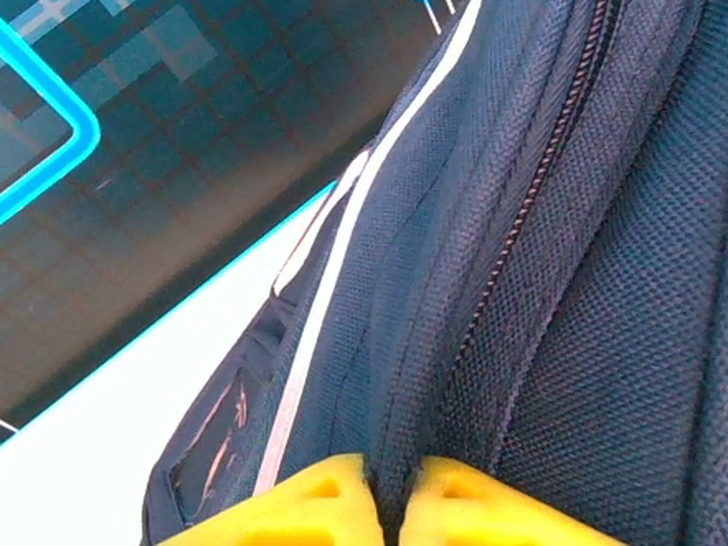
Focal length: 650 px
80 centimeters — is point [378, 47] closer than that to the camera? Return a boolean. true
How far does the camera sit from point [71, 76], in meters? 0.435
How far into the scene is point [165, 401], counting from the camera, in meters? 0.500
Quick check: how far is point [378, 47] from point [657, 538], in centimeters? 50.2
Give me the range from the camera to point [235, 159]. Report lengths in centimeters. 52.3
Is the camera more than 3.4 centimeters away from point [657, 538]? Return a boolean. true
